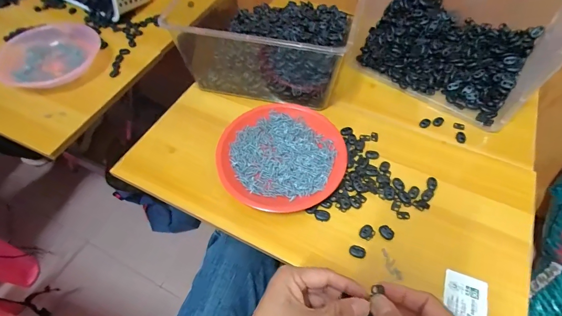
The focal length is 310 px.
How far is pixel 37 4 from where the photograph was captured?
72.6 cm

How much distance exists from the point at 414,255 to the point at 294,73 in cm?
34.7

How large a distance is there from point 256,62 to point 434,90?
329 millimetres

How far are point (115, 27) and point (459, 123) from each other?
0.751 metres

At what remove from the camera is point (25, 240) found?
3.808 ft

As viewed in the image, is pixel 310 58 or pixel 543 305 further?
pixel 543 305

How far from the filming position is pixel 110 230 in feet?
3.012

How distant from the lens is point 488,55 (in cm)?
54.9

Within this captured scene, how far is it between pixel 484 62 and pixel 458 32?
72 millimetres

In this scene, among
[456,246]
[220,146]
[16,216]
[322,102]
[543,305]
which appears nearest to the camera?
[456,246]

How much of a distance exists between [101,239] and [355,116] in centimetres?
80.8

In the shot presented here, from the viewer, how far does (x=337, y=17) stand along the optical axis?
0.620 meters

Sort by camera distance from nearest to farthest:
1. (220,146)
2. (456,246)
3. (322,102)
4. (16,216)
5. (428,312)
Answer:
(428,312) < (456,246) < (220,146) < (322,102) < (16,216)

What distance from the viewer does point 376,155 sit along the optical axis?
501 mm

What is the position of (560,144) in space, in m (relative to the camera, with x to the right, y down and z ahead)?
(0.680, -0.033, 0.757)

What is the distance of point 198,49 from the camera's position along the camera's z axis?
2.080ft

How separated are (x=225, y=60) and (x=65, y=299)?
76.0 centimetres

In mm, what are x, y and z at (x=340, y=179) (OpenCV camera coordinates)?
(87, 31, 457)

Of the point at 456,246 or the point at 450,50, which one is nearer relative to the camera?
the point at 456,246

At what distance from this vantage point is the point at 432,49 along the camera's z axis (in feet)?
1.916

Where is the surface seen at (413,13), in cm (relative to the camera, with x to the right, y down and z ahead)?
(24.8, -27.1, 58.4)

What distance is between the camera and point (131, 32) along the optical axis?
686 mm

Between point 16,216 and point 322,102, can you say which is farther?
point 16,216
